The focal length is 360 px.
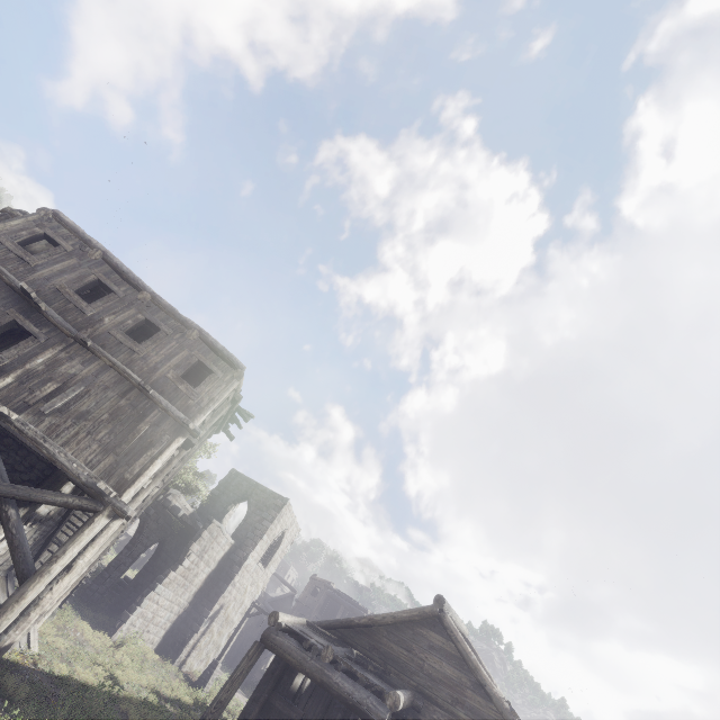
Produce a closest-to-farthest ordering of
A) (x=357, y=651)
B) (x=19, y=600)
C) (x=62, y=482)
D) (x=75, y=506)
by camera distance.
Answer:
(x=19, y=600) < (x=75, y=506) < (x=62, y=482) < (x=357, y=651)

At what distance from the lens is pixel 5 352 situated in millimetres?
10422

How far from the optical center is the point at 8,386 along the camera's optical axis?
10141 mm

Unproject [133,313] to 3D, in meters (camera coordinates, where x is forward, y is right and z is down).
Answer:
(12.80, -8.06, -1.66)

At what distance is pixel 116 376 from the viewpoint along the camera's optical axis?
11.6m

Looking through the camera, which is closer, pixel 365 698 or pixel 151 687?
pixel 365 698

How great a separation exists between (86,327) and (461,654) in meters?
16.4

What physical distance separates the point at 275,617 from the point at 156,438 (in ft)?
23.5

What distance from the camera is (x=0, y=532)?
10312 mm

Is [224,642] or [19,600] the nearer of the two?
[19,600]

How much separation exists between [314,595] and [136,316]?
39.5m

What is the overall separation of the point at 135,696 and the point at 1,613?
9969 millimetres

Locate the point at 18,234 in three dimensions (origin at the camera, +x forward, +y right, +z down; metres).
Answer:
(12.04, -11.42, -4.19)

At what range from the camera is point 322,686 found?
1052 cm

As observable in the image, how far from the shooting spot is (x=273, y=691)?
12.2 m

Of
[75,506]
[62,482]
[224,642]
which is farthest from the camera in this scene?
[224,642]

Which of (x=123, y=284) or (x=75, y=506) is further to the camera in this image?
(x=123, y=284)

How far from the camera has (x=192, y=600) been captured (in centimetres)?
2328

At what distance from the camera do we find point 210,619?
925 inches

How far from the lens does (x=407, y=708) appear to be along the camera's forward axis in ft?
37.1

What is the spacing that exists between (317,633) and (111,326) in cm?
1325

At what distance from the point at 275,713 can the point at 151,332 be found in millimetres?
14370

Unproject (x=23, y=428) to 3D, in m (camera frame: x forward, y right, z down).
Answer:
(9.85, -9.22, 1.86)
